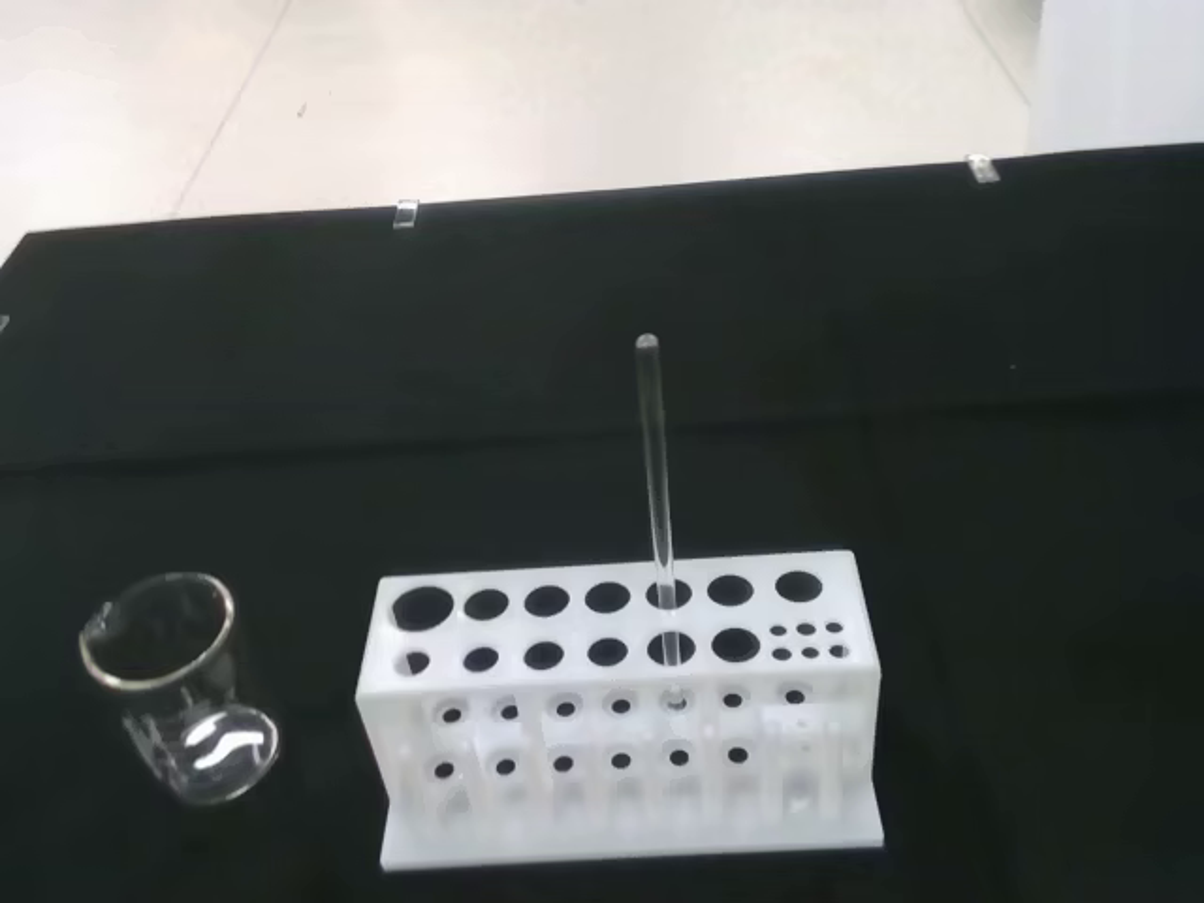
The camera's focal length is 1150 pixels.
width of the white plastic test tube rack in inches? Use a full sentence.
In reality, the white plastic test tube rack is 5.3 inches wide.
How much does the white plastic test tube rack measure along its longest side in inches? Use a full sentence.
Tip to tip, the white plastic test tube rack measures about 9.0 inches.
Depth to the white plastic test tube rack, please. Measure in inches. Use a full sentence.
The white plastic test tube rack lies at roughly 20.6 inches from the camera.
